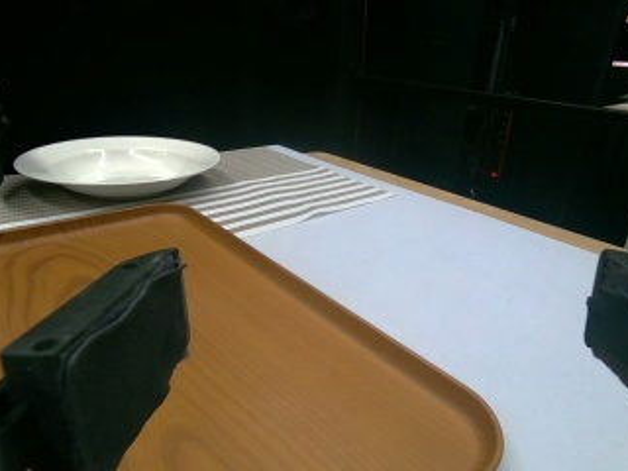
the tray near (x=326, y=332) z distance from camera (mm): 274
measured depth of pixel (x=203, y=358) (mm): 250
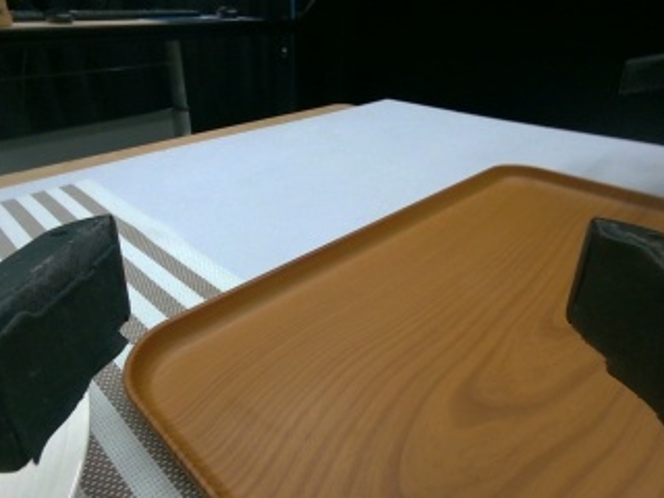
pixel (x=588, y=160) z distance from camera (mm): 477
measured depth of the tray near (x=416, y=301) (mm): 243
